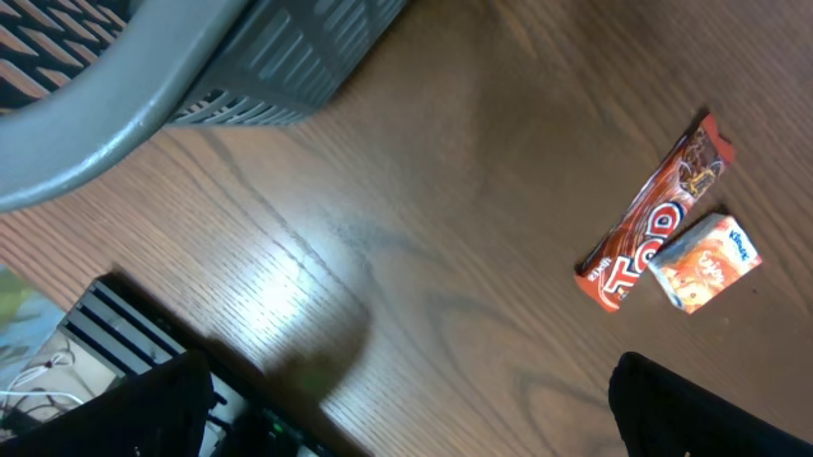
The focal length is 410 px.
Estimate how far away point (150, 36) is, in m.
0.11
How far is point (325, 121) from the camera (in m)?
0.35
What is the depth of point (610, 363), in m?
0.38
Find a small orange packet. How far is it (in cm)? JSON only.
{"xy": [706, 259], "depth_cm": 33.3}
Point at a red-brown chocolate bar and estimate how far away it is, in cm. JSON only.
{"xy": [699, 159], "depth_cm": 33.6}
